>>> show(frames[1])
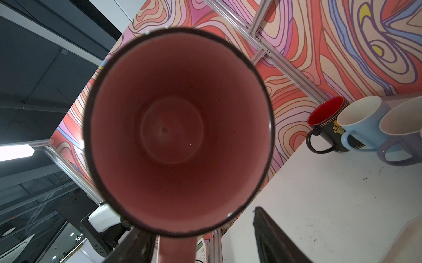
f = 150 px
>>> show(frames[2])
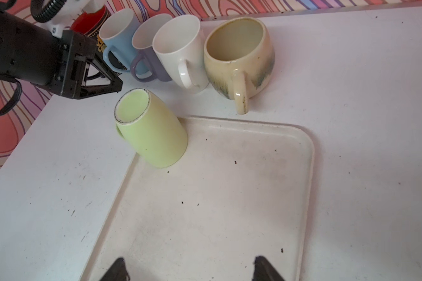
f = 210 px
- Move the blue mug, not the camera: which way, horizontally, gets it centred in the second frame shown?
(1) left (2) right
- 2
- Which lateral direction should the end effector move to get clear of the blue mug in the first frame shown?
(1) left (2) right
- 1
